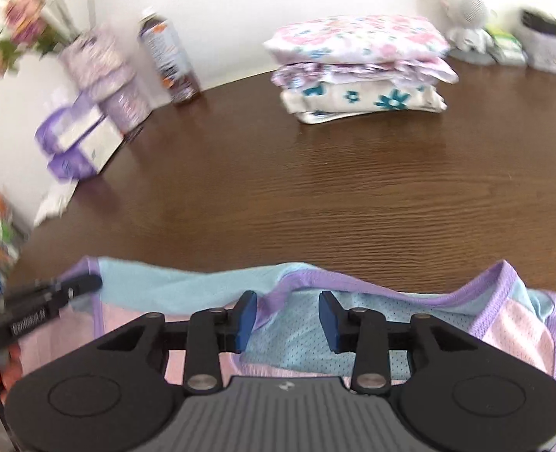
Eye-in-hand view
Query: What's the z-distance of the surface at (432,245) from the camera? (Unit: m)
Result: Around 0.176 m
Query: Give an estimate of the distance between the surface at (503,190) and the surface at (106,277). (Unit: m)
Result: Around 0.365 m
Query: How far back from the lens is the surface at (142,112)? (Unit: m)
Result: Around 0.535 m
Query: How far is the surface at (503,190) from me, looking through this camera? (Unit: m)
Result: Around 0.180 m
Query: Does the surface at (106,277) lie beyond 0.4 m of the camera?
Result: No
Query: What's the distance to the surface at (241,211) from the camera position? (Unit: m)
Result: Around 0.257 m
